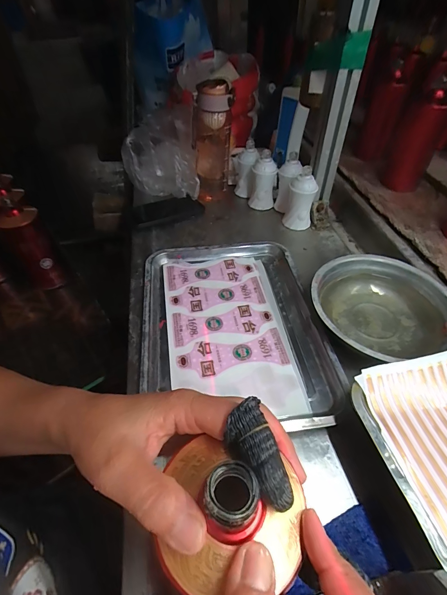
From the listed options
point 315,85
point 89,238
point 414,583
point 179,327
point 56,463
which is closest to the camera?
point 414,583

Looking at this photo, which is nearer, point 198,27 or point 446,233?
point 446,233

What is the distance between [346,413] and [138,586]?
264mm

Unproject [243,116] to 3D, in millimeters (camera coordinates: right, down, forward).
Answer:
(59, -545, 920)

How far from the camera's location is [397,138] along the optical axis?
0.73 metres

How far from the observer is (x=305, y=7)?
1392mm

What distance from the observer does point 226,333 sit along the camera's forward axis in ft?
1.49

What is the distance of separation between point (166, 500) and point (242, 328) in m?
0.32

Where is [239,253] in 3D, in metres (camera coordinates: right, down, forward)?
(0.030, -0.082, 0.577)

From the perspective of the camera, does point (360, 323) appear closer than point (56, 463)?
No

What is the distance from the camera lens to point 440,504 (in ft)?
0.89

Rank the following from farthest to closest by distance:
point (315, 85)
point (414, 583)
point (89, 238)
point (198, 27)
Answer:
point (89, 238), point (198, 27), point (315, 85), point (414, 583)

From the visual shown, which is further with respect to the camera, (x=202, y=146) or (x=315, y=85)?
(x=202, y=146)

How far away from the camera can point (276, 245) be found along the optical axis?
577 millimetres

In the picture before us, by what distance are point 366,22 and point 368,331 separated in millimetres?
456

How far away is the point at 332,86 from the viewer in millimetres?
522

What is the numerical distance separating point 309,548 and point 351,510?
206 mm

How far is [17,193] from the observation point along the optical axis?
28.12 inches

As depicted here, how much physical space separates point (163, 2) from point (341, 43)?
0.94m

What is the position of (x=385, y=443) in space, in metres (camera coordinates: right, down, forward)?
(0.157, 0.142, 0.296)

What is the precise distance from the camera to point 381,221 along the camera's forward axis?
60.5 centimetres

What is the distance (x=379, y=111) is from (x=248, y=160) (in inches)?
14.99

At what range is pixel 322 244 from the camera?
631mm
